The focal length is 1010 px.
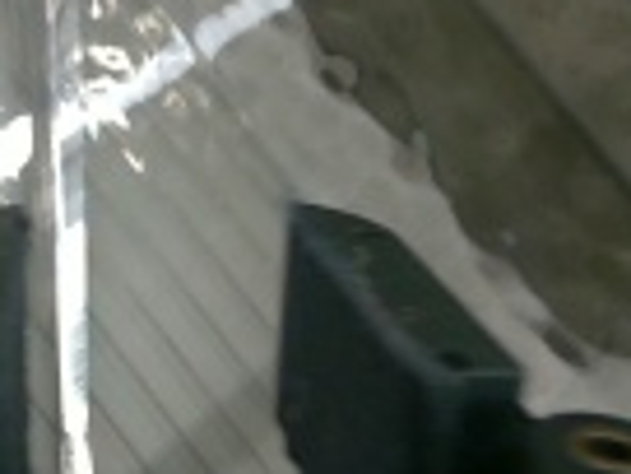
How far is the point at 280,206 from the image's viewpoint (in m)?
0.233

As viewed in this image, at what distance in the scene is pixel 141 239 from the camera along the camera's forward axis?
0.216m

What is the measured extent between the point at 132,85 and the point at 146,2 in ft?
0.072

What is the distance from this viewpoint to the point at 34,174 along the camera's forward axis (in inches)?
8.25

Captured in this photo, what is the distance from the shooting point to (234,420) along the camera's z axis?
0.703ft

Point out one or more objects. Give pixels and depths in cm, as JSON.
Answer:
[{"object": "spoon", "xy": [67, 239], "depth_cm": 20.9}]

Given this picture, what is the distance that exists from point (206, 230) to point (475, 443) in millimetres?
149

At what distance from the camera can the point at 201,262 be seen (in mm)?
221

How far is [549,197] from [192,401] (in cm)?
8.0

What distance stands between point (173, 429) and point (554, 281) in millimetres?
78

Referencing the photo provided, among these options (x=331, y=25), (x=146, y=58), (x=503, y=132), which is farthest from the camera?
(x=146, y=58)

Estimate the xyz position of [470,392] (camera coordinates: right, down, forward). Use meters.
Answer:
(0.011, 0.011, 0.079)

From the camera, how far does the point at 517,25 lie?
175 millimetres

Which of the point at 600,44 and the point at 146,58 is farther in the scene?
the point at 146,58

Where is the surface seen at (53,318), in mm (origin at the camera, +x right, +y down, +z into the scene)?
(-54, 17, 203)

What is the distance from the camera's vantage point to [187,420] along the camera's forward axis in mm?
210

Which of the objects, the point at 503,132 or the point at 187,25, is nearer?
the point at 503,132

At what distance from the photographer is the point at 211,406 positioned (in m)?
0.213
